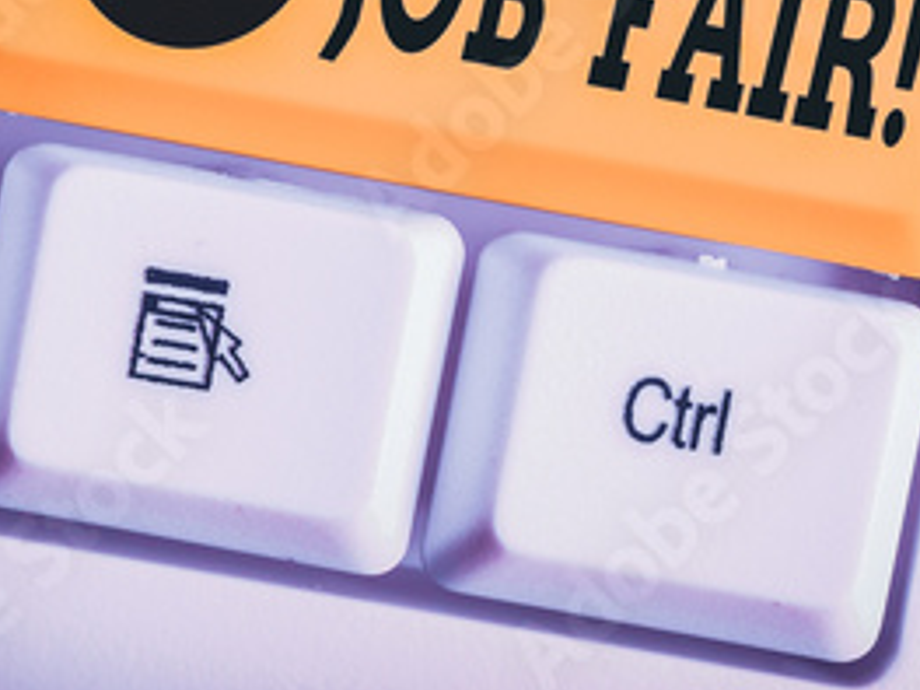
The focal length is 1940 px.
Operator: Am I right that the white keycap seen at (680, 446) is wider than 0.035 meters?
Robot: No
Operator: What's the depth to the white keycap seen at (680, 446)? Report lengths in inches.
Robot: Roughly 3.7 inches from the viewpoint.
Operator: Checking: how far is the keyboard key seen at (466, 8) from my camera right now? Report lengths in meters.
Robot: Approximately 0.094 meters.
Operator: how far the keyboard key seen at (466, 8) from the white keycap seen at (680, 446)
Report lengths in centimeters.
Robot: Roughly 2.4 centimeters in a straight line.
